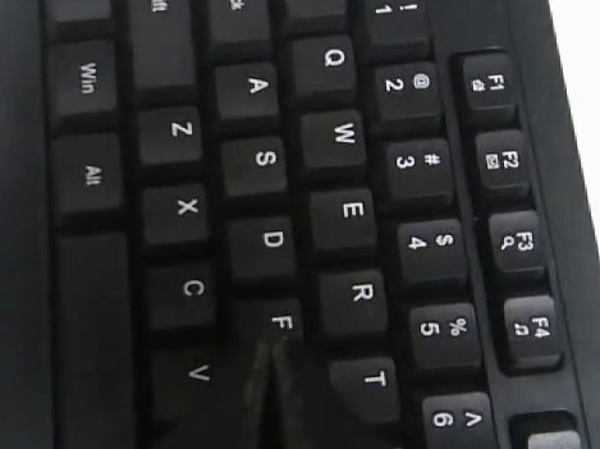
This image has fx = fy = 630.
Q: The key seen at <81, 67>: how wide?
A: 0.6 in
